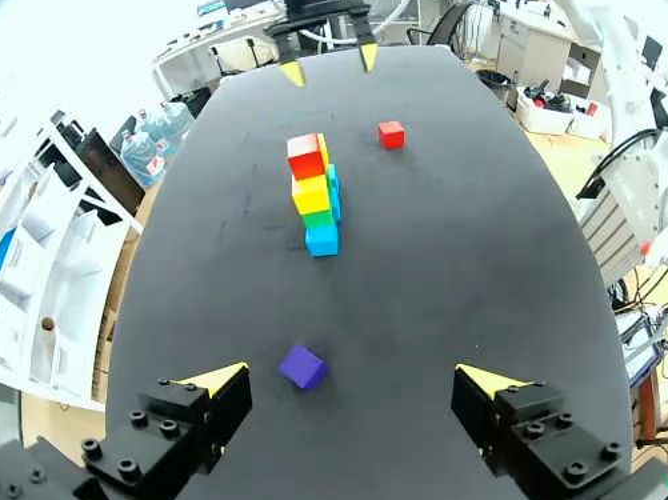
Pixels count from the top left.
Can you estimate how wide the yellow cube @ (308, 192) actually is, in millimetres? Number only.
34
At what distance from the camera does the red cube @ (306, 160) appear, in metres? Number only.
0.238
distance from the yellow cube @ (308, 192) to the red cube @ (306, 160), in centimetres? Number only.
3.0
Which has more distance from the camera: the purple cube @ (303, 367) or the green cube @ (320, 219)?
green cube
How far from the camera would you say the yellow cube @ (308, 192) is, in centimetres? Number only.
25.1
